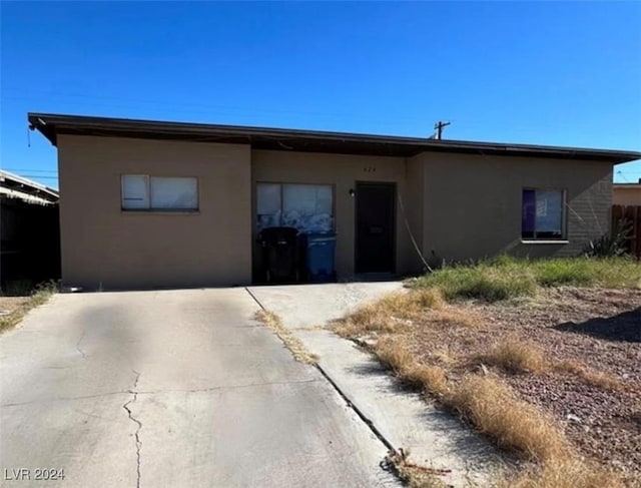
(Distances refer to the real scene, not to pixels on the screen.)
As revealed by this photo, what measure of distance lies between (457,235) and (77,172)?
888cm

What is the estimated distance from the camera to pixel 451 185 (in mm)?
12078

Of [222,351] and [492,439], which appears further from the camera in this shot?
[222,351]

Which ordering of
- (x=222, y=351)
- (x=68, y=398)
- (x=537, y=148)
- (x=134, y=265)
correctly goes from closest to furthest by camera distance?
(x=68, y=398), (x=222, y=351), (x=134, y=265), (x=537, y=148)

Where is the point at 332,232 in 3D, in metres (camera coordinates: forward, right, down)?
(11.62, 0.28, -0.27)

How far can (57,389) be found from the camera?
161 inches

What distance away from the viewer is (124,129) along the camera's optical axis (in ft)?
30.4

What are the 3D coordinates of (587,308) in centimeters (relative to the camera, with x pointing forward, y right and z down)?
(752, 422, 101)

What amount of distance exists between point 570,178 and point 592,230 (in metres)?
1.70

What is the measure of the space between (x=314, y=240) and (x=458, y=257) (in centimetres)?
386

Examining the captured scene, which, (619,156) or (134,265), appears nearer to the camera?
(134,265)

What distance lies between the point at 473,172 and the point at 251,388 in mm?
9817

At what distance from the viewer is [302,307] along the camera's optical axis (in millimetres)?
7949

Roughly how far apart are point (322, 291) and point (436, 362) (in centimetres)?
513

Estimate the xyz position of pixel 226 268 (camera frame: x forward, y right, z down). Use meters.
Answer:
(10.47, -2.06, 0.53)

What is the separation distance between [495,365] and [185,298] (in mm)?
5883

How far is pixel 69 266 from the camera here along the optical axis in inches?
376

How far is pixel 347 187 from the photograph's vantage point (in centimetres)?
1200

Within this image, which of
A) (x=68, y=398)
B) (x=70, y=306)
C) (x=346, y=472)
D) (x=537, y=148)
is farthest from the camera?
(x=537, y=148)

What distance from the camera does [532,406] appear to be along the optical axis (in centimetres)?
355

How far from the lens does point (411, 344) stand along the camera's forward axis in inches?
211

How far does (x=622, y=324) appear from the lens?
6.40 metres

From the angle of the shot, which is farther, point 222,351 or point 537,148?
point 537,148
